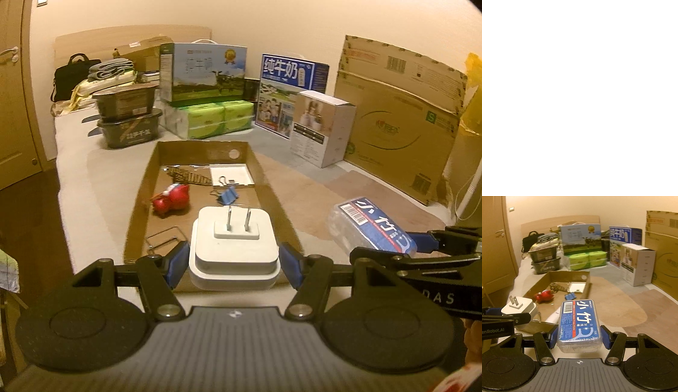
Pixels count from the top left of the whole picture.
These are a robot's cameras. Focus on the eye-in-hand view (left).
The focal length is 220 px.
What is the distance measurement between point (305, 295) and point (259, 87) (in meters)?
0.80

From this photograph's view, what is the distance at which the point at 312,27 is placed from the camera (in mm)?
1052

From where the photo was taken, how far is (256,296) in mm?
264

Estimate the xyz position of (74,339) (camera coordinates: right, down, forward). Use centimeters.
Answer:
(-4.3, 4.0, 3.8)

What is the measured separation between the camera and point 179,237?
335mm

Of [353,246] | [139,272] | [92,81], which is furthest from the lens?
[92,81]

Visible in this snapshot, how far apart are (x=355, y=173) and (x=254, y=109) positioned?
17.53 inches

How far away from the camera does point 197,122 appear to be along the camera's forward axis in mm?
622

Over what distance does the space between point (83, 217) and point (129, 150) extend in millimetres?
280

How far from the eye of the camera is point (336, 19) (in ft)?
3.01

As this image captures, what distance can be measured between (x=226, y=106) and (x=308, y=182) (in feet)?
1.17

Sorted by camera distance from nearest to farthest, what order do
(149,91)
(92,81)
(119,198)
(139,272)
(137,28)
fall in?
(139,272) < (119,198) < (149,91) < (92,81) < (137,28)

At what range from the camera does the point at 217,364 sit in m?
0.04

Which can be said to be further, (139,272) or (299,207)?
(299,207)

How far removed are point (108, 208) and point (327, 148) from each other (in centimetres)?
53.2

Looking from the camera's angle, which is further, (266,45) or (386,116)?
(266,45)

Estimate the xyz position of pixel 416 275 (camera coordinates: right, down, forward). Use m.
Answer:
(0.098, 0.046, 0.085)

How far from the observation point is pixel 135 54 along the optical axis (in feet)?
3.71

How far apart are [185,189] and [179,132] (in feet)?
1.15

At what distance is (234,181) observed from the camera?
47.7cm

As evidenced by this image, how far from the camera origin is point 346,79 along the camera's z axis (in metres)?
0.55

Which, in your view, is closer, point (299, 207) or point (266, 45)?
point (299, 207)

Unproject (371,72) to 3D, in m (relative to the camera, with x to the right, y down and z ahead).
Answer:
(0.380, -0.329, 0.480)
